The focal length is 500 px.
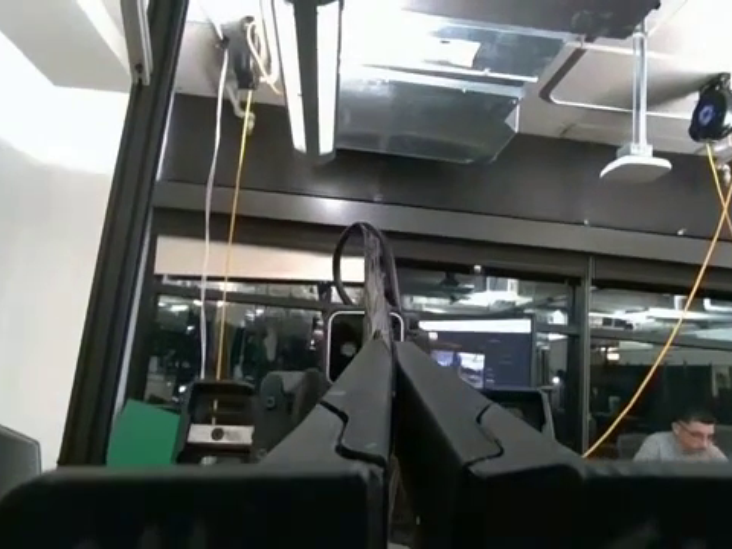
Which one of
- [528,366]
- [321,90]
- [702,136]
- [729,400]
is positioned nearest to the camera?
[528,366]

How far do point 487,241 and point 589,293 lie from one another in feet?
3.12

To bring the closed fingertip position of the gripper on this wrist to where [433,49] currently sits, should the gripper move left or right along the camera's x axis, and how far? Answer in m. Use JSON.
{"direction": "right", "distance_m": 0.397}

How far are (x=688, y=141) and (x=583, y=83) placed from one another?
1.24 meters

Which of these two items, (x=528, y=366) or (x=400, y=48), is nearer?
(x=528, y=366)

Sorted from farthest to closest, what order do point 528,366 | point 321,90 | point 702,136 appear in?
point 702,136 > point 321,90 > point 528,366

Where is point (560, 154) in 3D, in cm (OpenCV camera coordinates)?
(163.7, -101.0, 423.8)

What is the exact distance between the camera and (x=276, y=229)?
4153 millimetres

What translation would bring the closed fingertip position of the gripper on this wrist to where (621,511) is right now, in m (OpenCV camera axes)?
(0.012, -0.002, -0.073)

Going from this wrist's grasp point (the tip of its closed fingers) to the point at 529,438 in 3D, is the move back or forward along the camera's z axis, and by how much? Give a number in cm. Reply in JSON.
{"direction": "back", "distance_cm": 4.5}

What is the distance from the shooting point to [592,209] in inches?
163.92

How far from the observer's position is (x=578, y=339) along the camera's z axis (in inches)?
160.41

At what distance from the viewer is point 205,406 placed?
26.5cm

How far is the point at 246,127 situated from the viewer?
4201 millimetres

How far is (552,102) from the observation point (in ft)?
12.24

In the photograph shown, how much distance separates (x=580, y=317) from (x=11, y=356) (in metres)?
4.05

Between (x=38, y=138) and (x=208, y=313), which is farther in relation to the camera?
(x=208, y=313)

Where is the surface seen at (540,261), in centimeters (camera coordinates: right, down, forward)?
(143.0, -10.5, 412.4)

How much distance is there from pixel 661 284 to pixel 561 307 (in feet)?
2.73

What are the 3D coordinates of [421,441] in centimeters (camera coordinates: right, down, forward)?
(0.9, 2.6, 7.7)

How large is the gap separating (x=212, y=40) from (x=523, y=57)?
224.5 centimetres

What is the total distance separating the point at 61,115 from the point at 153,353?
1.90m

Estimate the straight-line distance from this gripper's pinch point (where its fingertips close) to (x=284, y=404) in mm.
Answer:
147

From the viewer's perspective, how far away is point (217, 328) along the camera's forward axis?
4007 mm

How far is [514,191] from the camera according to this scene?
4.18 meters

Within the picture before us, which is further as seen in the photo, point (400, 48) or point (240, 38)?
point (240, 38)

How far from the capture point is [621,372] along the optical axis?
13.185ft
